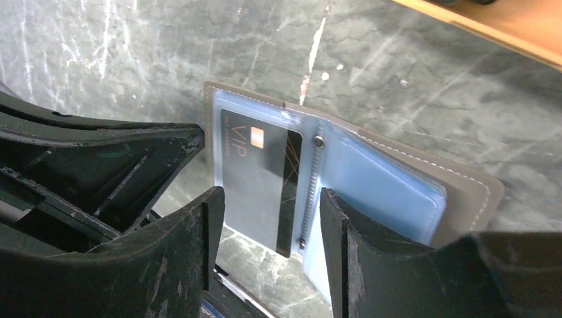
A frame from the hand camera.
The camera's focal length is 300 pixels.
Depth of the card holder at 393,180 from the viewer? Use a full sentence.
Seen from the camera, the card holder at 393,180 lies at a depth of 0.126 m.
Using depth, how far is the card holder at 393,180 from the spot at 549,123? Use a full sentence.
The distance separating the card holder at 393,180 and the spot at 549,123 is roughly 0.056 m.
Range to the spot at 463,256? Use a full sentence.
From where the picture was taken, the spot at 463,256 is about 0.035 m away.
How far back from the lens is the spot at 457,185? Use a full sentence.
The camera sees the spot at 457,185 at a depth of 0.125 m.
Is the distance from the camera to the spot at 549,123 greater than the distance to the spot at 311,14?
no
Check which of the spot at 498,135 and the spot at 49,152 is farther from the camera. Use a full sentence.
Of the spot at 498,135 and the spot at 49,152, the one farther from the camera is the spot at 49,152.
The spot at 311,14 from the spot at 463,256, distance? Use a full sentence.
In the real scene, the spot at 311,14 and the spot at 463,256 are separated by 0.126 m, point to point.
